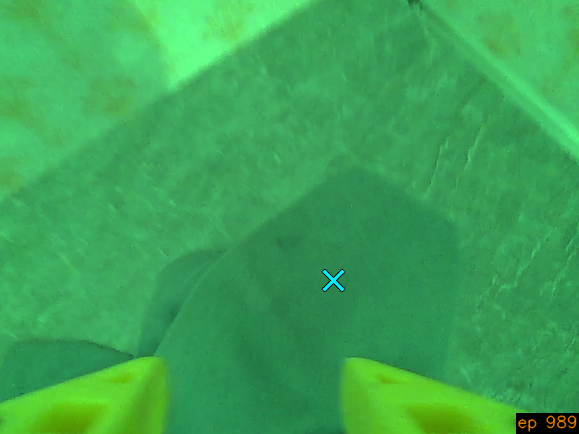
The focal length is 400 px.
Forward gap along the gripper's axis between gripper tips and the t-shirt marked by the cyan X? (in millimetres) approx. 202 mm
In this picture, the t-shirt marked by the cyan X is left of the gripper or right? right
